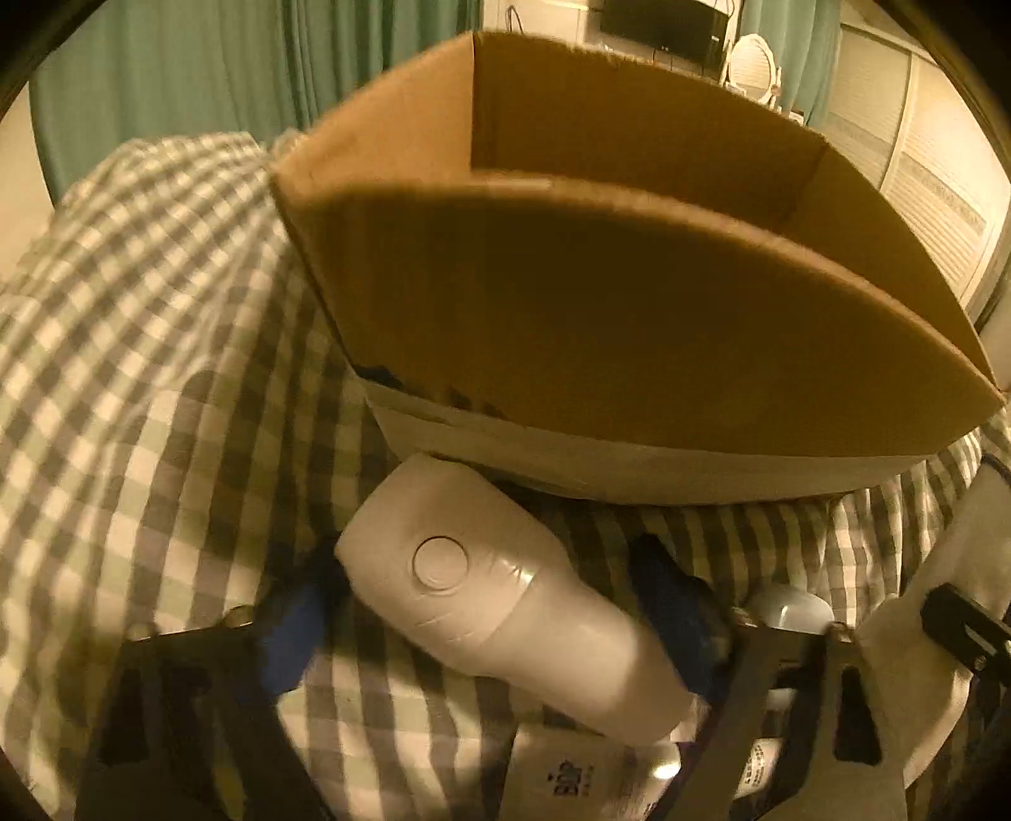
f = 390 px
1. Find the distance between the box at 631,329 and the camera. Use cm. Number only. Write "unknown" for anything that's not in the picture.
5.0
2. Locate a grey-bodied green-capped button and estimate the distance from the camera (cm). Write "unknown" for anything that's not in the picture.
unknown
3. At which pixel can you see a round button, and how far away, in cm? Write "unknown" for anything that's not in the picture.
440,565, 7.4 cm
